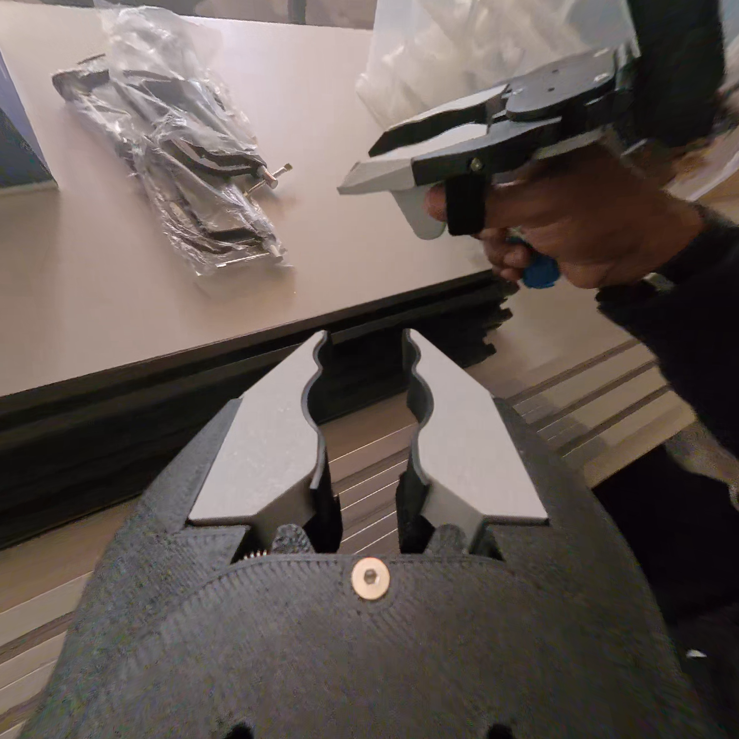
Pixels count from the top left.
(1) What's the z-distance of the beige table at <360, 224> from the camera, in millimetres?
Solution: 365 mm
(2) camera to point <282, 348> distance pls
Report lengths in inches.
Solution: 9.0 in
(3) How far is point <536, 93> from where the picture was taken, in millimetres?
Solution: 160 mm
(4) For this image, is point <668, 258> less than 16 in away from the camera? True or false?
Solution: True
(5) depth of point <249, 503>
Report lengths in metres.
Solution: 0.066 m
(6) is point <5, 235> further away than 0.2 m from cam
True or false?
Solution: True
